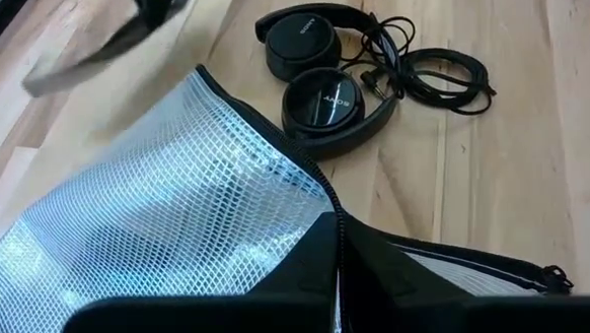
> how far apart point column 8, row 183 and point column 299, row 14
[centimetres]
About 32.4 cm, straight-line.
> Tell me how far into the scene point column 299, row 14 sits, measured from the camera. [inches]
Roughly 12.9 in.
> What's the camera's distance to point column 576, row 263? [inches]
About 8.3 in.
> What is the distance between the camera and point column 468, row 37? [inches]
The depth is 12.1 in.
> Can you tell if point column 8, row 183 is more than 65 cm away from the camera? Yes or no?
No
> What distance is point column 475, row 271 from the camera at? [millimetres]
Approximately 218 mm.
